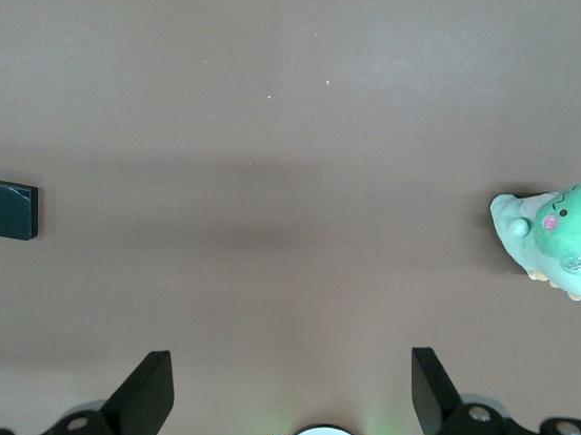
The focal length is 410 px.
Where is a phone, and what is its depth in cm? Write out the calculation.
Position in the image: (11, 210)
Edge pixels: (10, 182), (10, 237)
Size in the image = 237 - 182 = 55 px
Actual size ~ 8.6 cm
Distance from the camera = focal length * actual size / size in the image = 410 * 8.6 / 55 = 64.1 cm
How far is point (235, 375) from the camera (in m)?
0.677
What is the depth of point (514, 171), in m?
0.572
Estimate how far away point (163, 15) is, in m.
0.541
